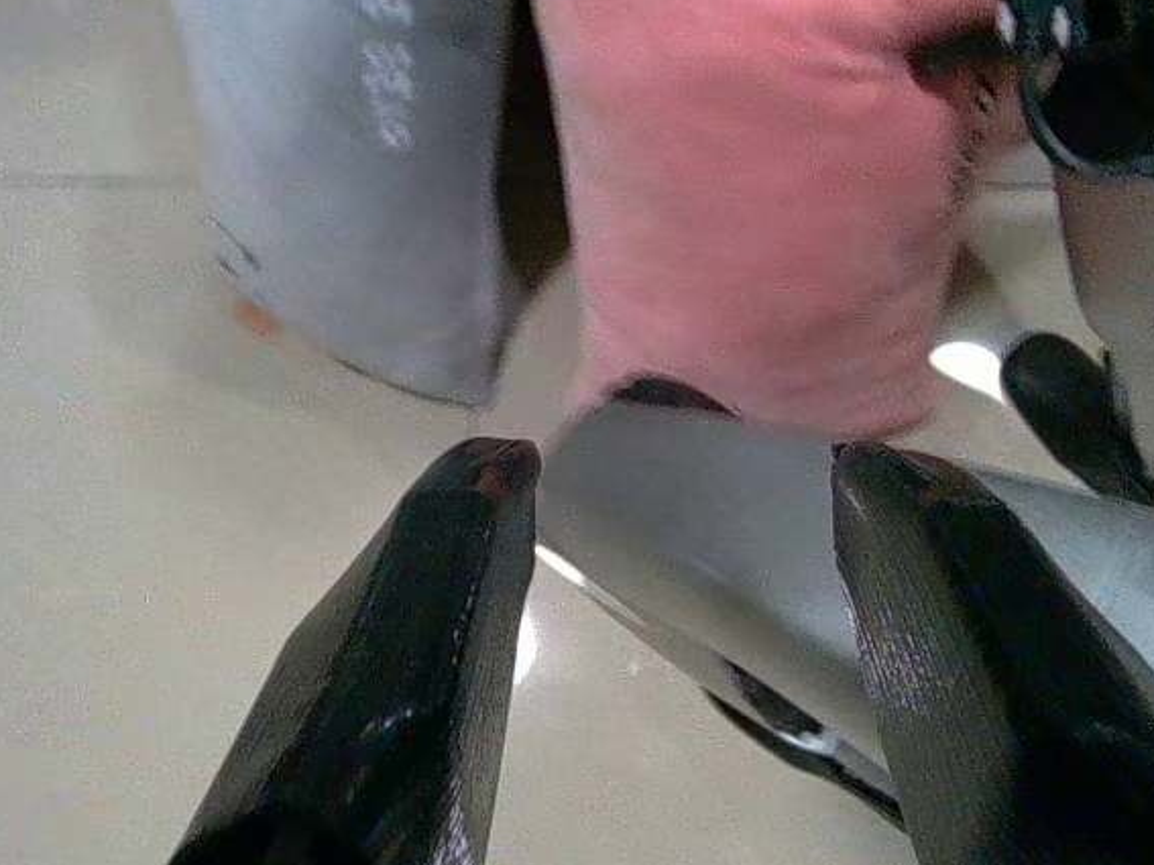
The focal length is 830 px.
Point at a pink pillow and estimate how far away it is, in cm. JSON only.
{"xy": [762, 155], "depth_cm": 39.1}
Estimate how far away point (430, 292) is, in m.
0.56
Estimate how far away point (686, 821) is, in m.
0.55
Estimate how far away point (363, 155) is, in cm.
48.1
